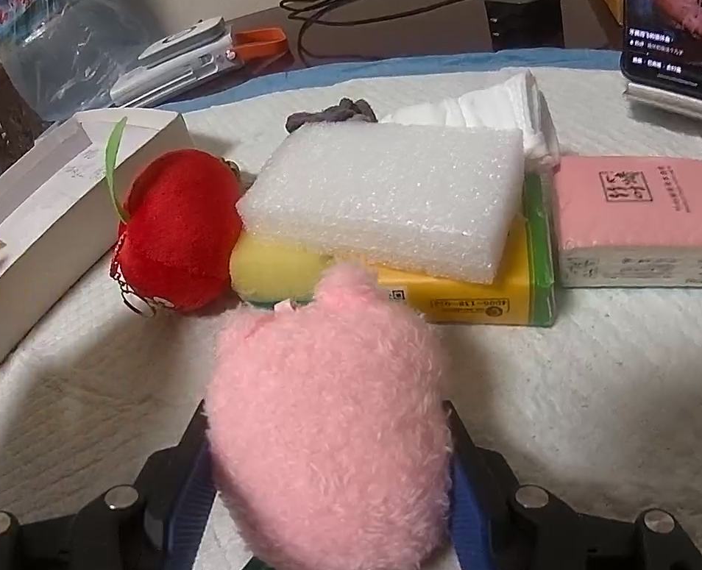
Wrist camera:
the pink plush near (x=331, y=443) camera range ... 8.5 centimeters
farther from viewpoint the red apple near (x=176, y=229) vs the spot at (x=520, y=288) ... The red apple near (x=176, y=229)
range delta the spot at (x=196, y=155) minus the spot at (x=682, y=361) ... 5.4 centimeters
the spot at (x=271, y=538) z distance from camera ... 8.5 centimeters
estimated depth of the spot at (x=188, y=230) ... 15.6 centimeters
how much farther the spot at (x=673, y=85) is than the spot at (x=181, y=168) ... 3.2 centimeters
